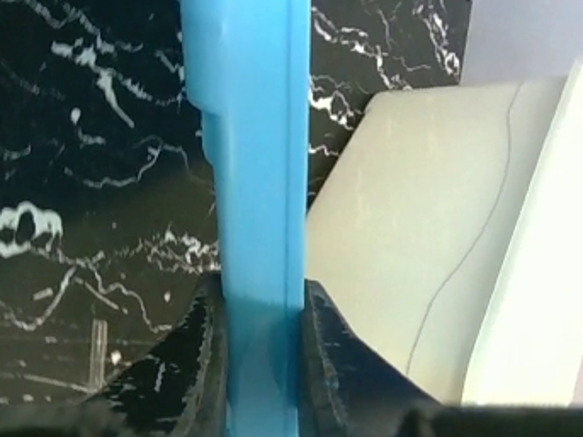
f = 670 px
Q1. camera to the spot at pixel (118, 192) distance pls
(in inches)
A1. 14.2

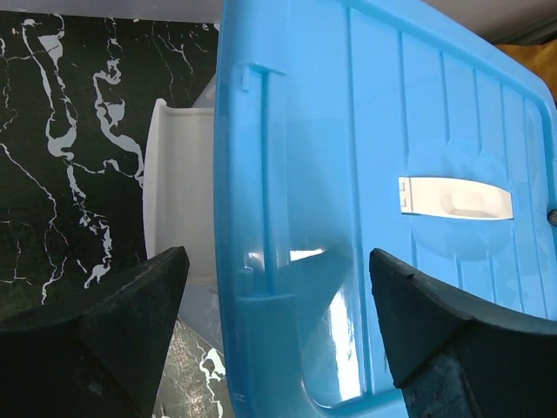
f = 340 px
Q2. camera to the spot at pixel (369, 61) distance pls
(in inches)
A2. 7.1

